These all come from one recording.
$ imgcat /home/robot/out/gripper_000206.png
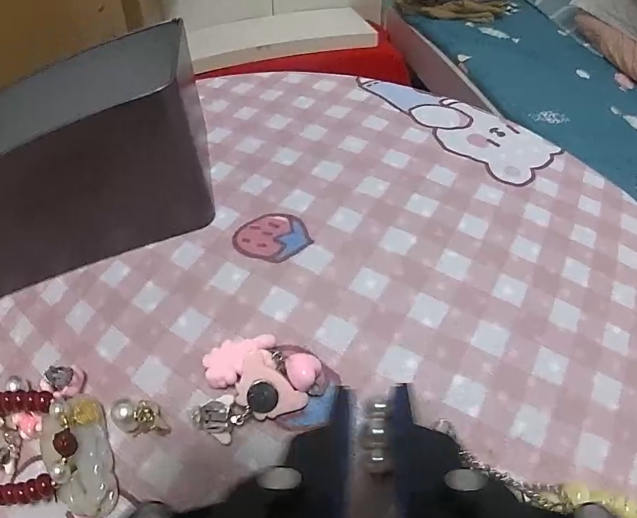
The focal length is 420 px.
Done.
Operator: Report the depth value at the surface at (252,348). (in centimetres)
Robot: 13.8
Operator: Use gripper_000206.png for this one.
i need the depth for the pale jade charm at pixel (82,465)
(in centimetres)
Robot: 11.0
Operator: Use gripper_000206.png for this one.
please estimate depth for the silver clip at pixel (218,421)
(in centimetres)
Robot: 12.6
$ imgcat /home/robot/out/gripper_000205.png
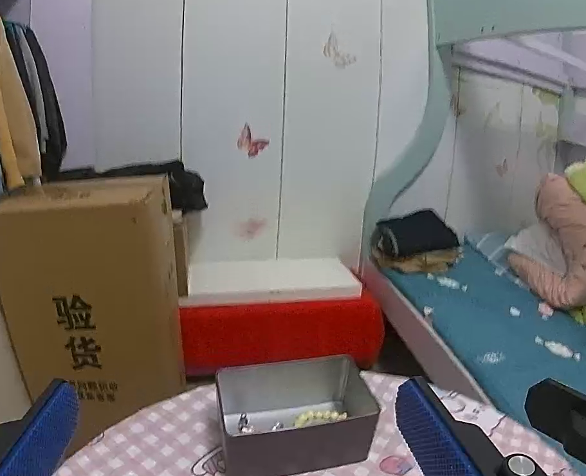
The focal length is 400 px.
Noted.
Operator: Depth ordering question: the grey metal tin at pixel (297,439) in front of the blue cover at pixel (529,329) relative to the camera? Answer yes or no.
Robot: Yes.
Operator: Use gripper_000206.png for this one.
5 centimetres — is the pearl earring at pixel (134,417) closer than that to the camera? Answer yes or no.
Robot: No.
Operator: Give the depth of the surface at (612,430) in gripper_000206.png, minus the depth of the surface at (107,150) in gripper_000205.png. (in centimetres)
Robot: -131.5
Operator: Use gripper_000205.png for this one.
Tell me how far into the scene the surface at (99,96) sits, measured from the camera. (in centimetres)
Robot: 134.9
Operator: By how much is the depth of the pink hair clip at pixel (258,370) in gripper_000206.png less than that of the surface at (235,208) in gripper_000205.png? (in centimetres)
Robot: 148.9
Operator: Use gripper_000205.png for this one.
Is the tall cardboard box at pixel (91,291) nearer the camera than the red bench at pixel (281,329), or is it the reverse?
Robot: tall cardboard box
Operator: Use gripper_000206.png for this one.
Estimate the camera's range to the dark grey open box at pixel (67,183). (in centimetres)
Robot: 14.2
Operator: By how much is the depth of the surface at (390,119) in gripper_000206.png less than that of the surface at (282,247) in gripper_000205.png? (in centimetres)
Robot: 148.6
